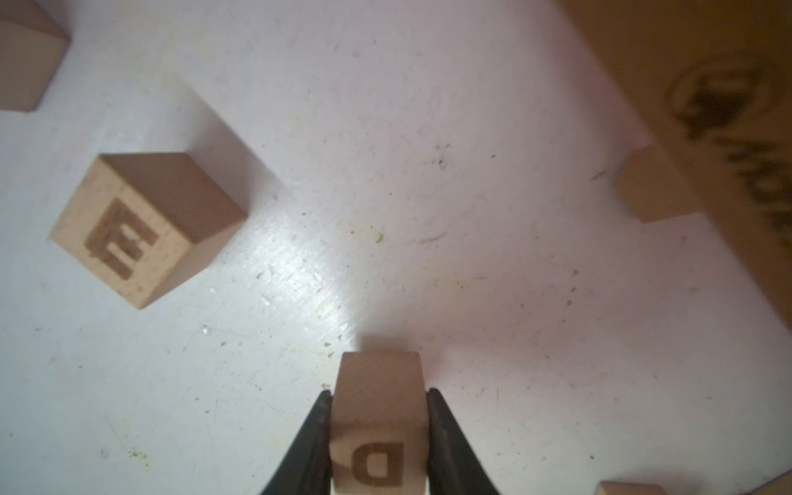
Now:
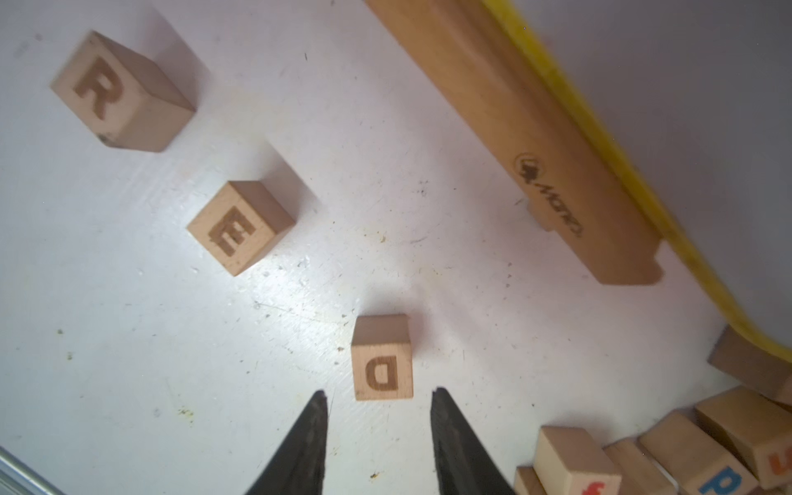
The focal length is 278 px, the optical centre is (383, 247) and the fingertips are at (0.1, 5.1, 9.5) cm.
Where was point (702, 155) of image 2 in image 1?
out of view
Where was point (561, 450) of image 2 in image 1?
out of view
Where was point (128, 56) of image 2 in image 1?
out of view
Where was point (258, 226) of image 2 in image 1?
[162, 231]
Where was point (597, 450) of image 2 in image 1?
out of view
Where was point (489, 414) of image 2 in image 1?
[529, 466]
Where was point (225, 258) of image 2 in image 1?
[120, 283]
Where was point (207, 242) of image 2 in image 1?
[86, 258]
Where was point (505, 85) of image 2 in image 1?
out of view
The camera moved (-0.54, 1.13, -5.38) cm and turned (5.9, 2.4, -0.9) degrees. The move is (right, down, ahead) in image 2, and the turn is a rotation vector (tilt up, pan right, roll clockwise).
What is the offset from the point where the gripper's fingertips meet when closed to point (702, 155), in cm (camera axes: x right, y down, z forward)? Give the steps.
Same point in image 1: out of view, so can't triangulate
Depth ≈ 14.2 cm
Right of the camera ≈ 16.4 cm
Down from the camera ≈ -4.4 cm
From the fingertips = (right, down, depth) - fingertips = (16.4, -4.4, 14.2) - (0.1, 5.1, 9.5) = (16.3, -9.5, 4.7) cm
Between the fingers? no
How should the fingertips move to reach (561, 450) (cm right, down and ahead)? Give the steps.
Same point in image 1: out of view, so can't triangulate
Depth ≈ 16.2 cm
Right of the camera ≈ 10.4 cm
Down from the camera ≈ 11.1 cm
From the fingertips = (right, down, depth) - fingertips = (10.4, 11.1, 16.2) - (0.1, 5.1, 9.5) = (10.3, 6.0, 6.7) cm
Between the fingers? no
